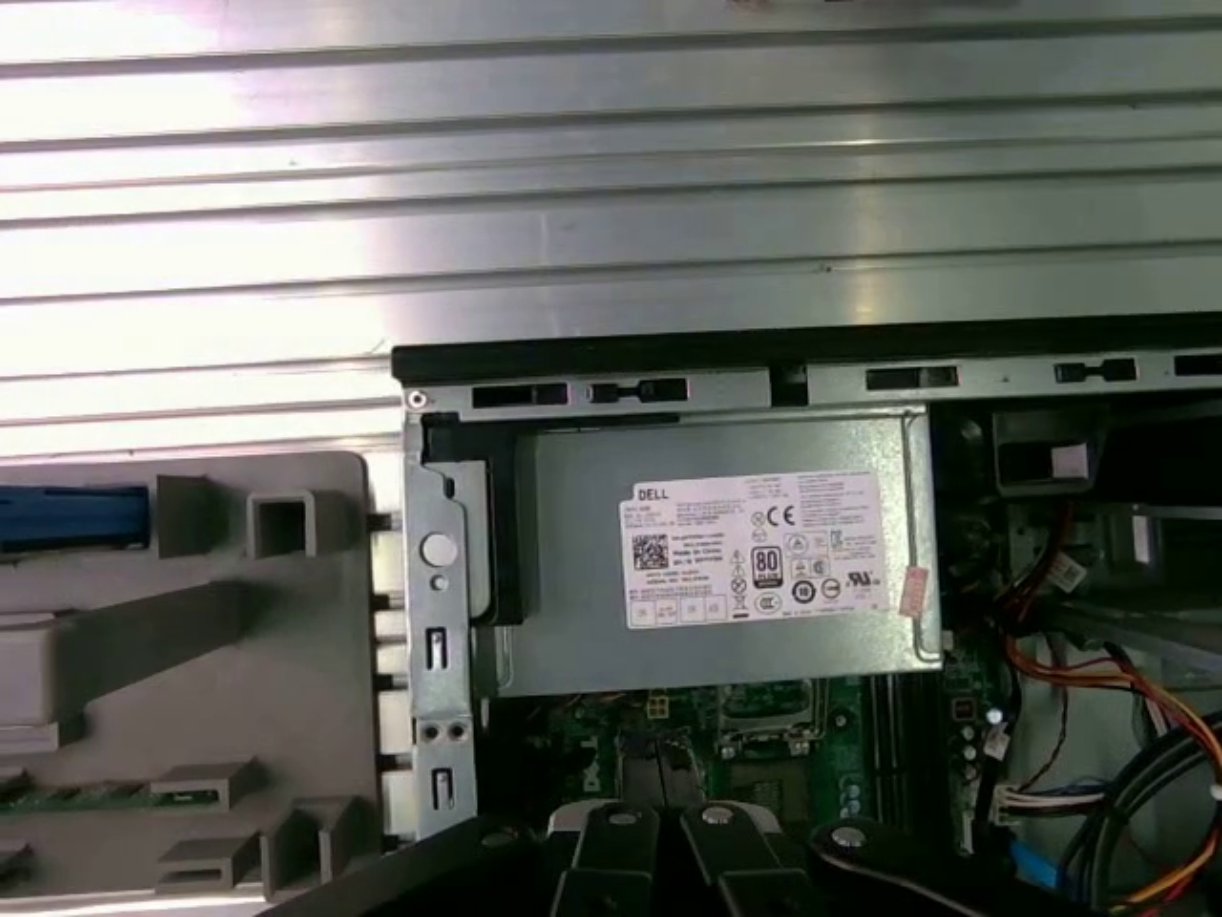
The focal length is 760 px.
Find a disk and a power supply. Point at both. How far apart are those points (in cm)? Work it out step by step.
Disk: pixel (71, 516), depth ≈ 28.6 cm
Power supply: pixel (728, 556), depth ≈ 22.1 cm
Difference across the image ≈ 24.1 cm
Depth difference = 28.6 - 22.1 = 6.5 cm
Distance = sqrt(difference across the image^2 + depth difference^2) = sqrt(24.1^2 + 6.5^2) = 25.0 cm
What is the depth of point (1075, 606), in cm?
33.6
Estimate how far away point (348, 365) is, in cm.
37.9
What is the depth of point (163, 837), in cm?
36.0
